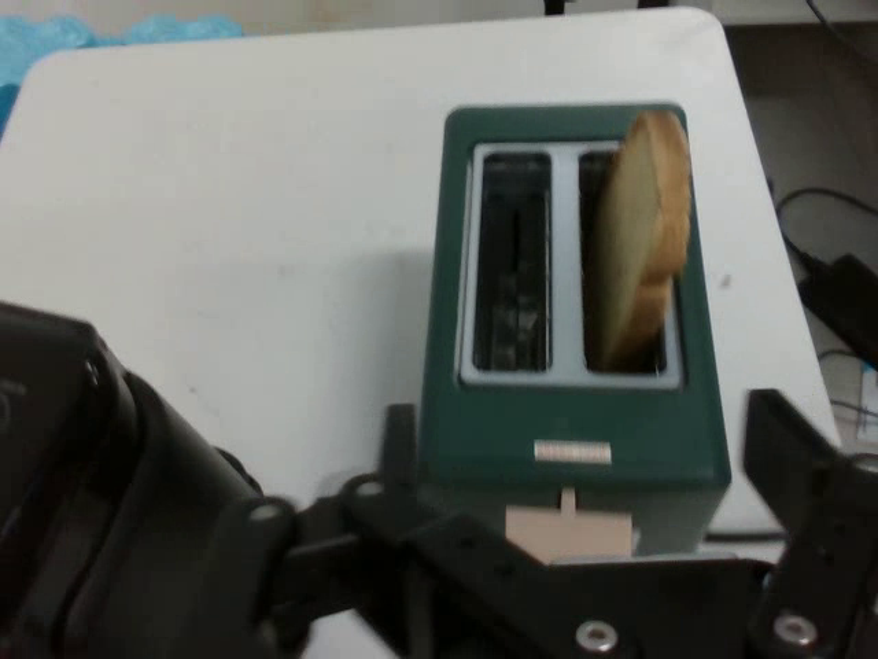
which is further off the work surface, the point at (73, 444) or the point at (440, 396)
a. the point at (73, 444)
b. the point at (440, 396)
a.
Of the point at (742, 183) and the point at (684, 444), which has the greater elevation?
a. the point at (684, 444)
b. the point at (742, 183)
a.
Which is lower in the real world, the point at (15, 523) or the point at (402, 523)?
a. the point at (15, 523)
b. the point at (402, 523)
a.
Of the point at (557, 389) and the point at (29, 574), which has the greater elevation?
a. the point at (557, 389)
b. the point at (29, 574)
b.
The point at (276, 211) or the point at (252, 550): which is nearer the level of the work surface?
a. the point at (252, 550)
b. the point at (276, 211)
b.
